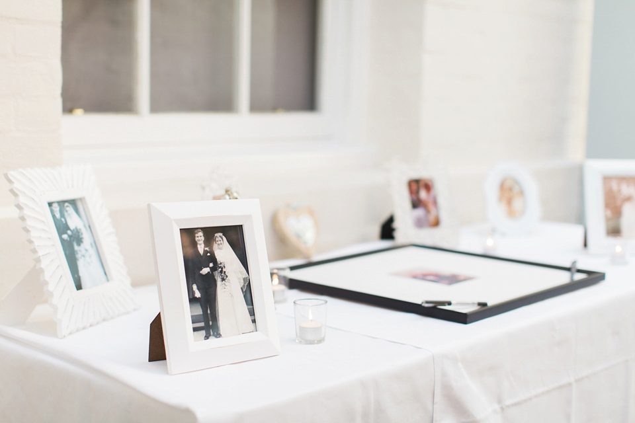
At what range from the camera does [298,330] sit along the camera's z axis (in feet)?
3.85

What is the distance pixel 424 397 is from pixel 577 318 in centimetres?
47

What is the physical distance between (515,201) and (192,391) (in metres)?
1.66

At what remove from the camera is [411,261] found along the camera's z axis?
1758 millimetres

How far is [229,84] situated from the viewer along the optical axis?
210cm

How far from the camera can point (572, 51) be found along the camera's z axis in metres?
2.99

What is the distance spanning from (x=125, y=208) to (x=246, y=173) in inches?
19.1

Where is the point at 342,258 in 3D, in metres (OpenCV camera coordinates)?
(0.06, 0.12, 1.75)

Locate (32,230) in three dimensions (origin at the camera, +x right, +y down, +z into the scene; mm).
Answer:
(-474, 32, 1159)

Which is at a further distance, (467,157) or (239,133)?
(467,157)

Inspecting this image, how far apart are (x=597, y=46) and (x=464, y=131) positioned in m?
0.83

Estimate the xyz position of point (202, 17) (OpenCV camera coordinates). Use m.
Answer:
(-0.33, -0.55, 1.98)

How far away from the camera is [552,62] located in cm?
291

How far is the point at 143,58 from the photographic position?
1853 mm

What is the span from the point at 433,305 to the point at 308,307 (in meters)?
0.29

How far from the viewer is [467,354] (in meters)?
1.18

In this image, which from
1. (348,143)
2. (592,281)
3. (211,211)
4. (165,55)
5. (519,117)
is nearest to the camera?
(211,211)

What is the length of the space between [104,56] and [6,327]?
83 cm

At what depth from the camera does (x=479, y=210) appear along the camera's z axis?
8.40 ft

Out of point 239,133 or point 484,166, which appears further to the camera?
point 484,166

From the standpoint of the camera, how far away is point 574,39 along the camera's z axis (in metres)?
2.98

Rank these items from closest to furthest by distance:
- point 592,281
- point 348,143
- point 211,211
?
1. point 211,211
2. point 592,281
3. point 348,143
